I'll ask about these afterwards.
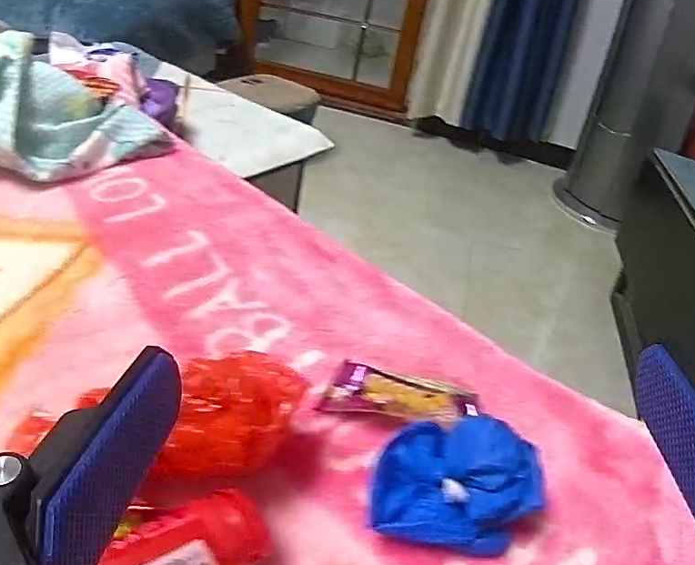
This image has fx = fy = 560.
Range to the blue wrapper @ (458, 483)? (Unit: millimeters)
224 millimeters
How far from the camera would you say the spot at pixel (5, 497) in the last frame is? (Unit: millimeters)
66 millimeters
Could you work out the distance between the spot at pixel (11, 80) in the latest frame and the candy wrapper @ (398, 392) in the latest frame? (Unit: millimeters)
389 millimeters
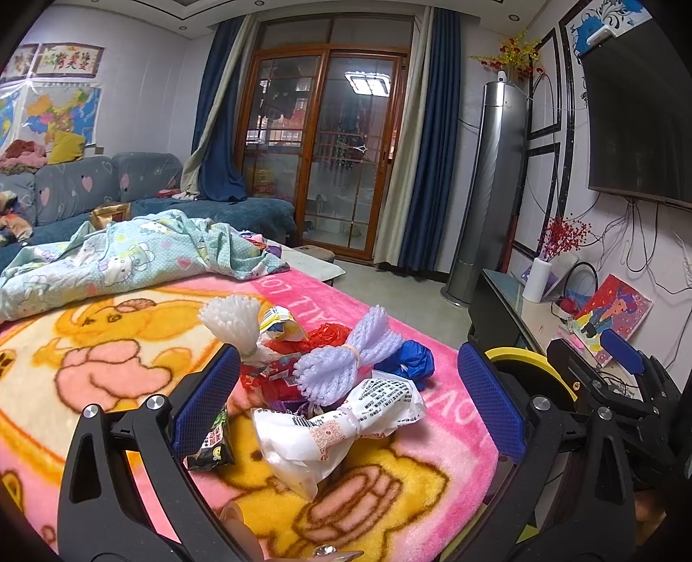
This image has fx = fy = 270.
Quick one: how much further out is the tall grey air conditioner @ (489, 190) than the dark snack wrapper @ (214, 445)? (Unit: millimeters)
1478 millimeters
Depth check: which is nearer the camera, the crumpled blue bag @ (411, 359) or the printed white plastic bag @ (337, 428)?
the printed white plastic bag
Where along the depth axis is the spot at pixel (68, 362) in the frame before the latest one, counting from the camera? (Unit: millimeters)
268 millimeters
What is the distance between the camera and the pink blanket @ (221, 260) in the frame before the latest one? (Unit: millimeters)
366 millimeters
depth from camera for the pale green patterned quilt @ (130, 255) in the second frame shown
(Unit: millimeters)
402 millimeters
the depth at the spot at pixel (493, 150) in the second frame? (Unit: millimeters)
1559 millimeters
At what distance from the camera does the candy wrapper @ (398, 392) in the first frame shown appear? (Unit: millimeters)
271 millimeters
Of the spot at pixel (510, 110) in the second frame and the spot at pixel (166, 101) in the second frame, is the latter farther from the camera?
yes
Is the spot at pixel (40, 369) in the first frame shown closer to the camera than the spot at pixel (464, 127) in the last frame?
yes
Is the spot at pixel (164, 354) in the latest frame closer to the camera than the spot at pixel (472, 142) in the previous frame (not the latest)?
yes
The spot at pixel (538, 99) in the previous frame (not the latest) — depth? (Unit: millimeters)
1991 millimeters
